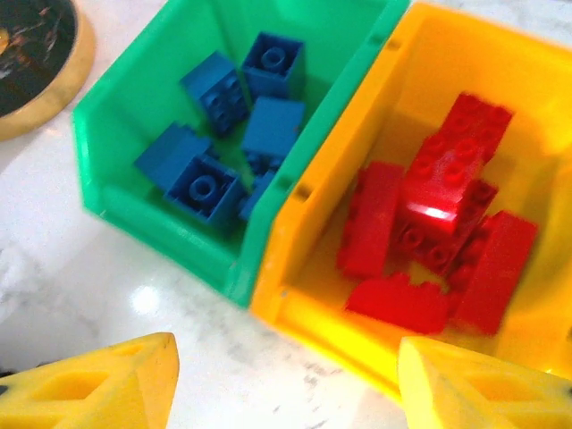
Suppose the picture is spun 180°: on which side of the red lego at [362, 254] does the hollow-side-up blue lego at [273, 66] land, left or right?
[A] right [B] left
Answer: [A]
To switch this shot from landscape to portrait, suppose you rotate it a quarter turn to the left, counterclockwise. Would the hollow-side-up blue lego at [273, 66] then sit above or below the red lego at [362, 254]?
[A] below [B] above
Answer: [A]
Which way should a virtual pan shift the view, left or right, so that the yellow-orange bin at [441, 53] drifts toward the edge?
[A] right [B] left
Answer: [B]
